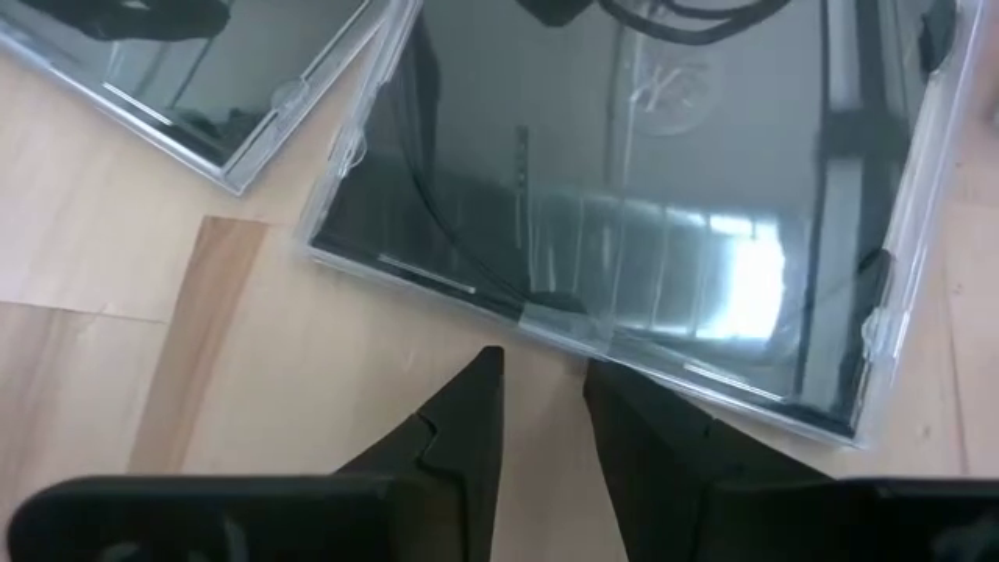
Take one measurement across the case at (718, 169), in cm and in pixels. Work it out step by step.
True span ~ 13.9 cm
Edge pixels: (368, 73), (932, 228)
Span in pixels = sqrt((932 - 368)**2 + (228 - 73)**2) = 585 px
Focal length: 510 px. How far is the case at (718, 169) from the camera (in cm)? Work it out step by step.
Distance = focal length * true span / span in pixels = 510 * 13.9 / 585 = 12.1 cm
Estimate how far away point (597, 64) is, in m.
0.126
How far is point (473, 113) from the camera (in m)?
0.121
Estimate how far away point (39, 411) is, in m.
0.089
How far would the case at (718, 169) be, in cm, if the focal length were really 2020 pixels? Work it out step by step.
Distance = focal length * true span / span in pixels = 2020 * 13.9 / 585 = 48.0 cm
